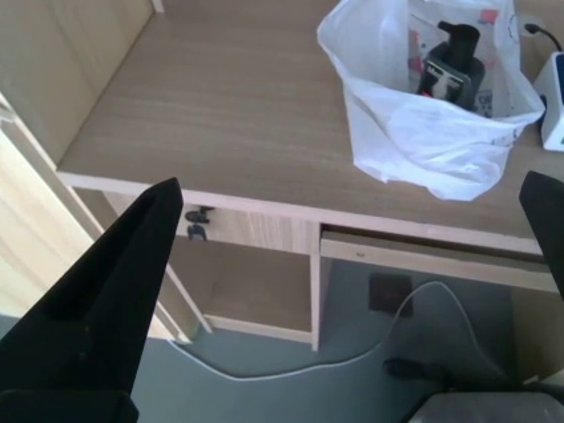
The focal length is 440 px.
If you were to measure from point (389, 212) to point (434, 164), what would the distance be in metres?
0.071

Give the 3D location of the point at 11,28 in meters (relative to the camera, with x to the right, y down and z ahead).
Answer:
(-0.262, -0.177, 0.441)

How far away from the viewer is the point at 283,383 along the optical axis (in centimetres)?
104.8

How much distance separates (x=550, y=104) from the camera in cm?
50.7

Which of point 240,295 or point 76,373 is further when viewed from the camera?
point 240,295

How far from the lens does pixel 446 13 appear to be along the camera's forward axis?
0.600 m

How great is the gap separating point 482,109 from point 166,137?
15.63 inches

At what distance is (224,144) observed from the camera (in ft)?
1.784

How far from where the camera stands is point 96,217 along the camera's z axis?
62.4 cm

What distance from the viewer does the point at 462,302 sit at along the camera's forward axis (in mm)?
1121

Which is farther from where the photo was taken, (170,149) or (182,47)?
(182,47)

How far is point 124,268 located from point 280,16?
669 mm

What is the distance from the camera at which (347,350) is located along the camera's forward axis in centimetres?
107.7

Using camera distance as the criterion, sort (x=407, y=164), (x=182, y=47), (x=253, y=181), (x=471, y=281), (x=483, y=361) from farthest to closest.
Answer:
(x=471, y=281), (x=483, y=361), (x=182, y=47), (x=253, y=181), (x=407, y=164)

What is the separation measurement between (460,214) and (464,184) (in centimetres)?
5.1

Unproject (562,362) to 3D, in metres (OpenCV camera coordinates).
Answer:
(0.549, 0.297, 0.840)

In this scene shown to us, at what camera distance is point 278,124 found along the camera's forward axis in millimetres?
560

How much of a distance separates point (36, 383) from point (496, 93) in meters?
0.572

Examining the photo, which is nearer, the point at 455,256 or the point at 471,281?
the point at 455,256

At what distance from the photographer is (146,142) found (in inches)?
21.64

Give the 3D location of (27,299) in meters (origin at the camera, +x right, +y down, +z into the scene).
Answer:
(-0.537, 0.187, 0.966)

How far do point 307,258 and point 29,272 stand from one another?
57.7 centimetres

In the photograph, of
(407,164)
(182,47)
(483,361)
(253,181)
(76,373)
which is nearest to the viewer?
(76,373)
